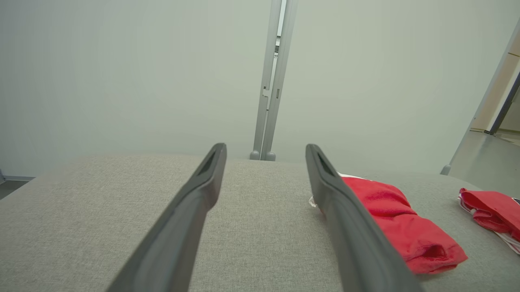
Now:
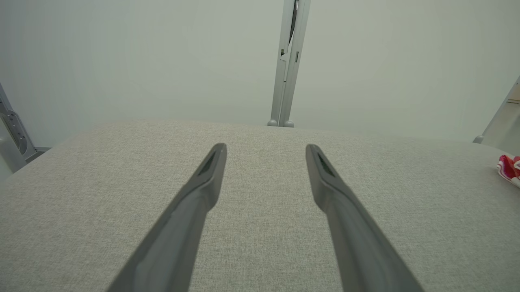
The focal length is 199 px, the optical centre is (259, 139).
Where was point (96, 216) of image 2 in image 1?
[73, 260]
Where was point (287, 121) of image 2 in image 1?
[269, 152]
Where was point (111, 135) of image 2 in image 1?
[92, 170]
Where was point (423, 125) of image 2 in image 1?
[395, 155]
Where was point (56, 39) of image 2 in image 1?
[41, 68]
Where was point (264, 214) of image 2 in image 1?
[242, 254]
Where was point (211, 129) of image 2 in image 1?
[194, 164]
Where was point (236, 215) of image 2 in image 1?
[215, 256]
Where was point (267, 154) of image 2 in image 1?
[247, 190]
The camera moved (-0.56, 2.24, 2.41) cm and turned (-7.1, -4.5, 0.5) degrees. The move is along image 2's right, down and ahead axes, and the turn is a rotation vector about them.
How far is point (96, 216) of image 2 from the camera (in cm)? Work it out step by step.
Same point in image 1: (73, 260)
Lens distortion: too large to triangulate
Depth by eye ≈ 21.4 cm
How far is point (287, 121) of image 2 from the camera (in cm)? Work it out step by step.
Same point in image 1: (269, 152)
Lens distortion: small
Corrected for the turn = (269, 152) rotated by (7.1, 4.5, -0.5) degrees = (285, 127)
Disparity in y = 127 - 121 = 6 px, too small to triangulate
Depth by eye ≈ 80.0 cm
